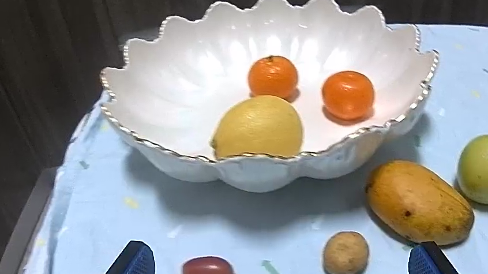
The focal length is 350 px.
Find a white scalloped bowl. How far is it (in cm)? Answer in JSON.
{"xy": [171, 80], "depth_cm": 34.4}
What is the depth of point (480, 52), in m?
0.401
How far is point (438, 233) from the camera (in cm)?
19.2
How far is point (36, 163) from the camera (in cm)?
87.2
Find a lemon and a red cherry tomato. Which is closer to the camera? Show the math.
Lemon: at (260, 127), depth ≈ 22.5 cm
Red cherry tomato: at (208, 271), depth ≈ 19.2 cm
Comparison: 19.2 < 22.5
Closer: red cherry tomato
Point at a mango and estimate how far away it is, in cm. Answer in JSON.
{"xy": [419, 202], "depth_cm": 19.8}
